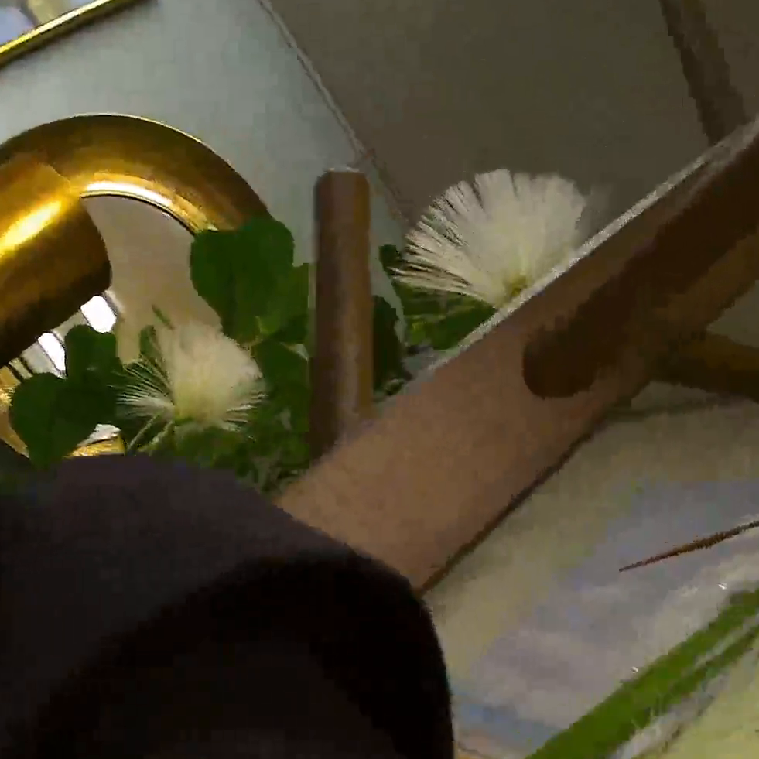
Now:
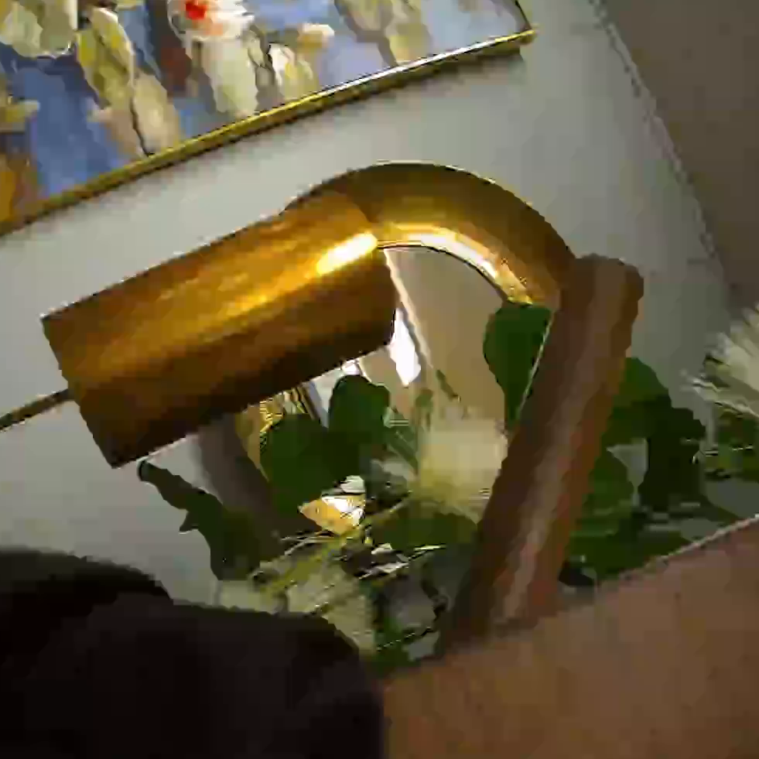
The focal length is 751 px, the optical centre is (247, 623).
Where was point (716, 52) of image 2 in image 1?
out of view
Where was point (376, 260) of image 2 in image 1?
[80, 210]
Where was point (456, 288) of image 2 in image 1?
[146, 227]
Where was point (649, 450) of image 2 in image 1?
hidden
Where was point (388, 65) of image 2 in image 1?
[32, 26]
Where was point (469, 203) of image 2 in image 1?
[136, 146]
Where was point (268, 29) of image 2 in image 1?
out of view
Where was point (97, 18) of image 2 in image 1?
out of view
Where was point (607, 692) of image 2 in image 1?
[433, 460]
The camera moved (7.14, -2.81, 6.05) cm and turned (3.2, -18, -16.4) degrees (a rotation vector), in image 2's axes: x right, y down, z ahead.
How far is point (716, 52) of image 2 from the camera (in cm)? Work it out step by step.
In image 1: out of view, so can't triangulate
Depth ~ 117.9 cm
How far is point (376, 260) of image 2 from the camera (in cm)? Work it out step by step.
In image 1: (80, 210)
Lens distortion: too large to triangulate
Depth ~ 88.4 cm
